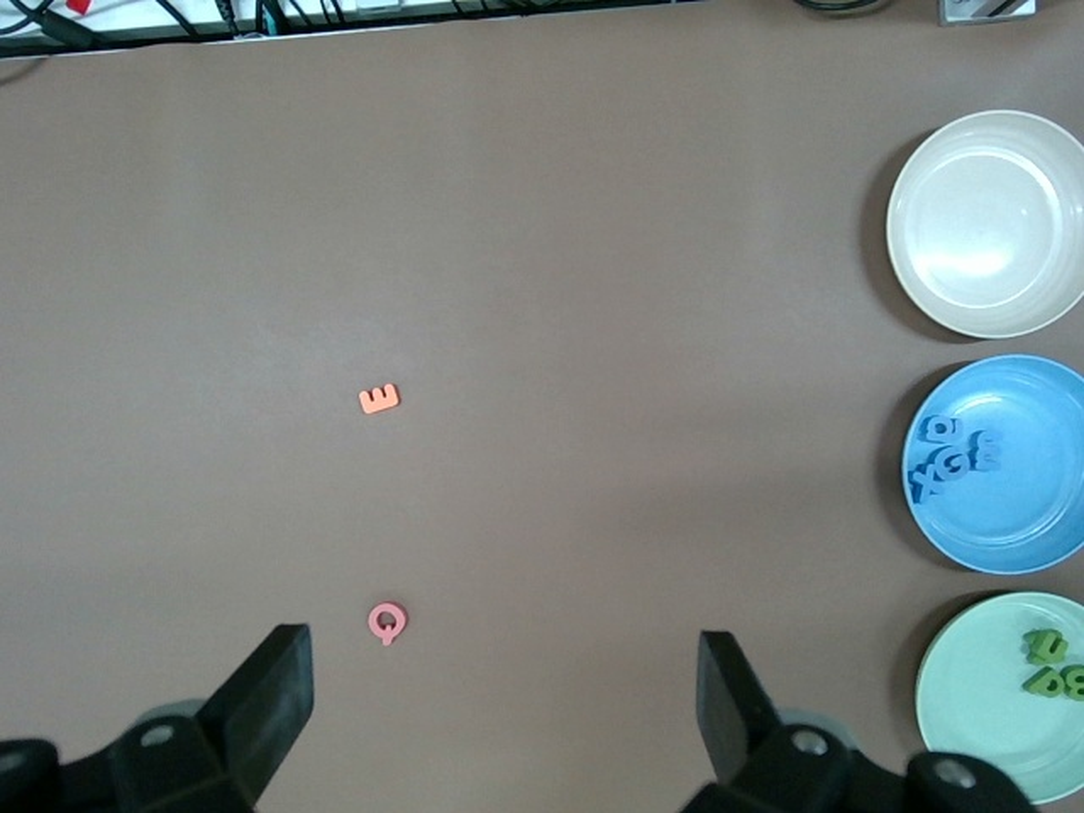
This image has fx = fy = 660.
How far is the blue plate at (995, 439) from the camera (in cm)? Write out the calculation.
Actual size ~ 19.4 cm
Opposite edges: (993, 358), (993, 573)
Apparent size = 573 - 358 = 215 px
Depth = focal length * actual size / apparent size = 660 * 19.4 / 215 = 59.6 cm
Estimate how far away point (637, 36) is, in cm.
58.3
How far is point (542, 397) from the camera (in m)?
0.596
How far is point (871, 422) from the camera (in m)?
0.602
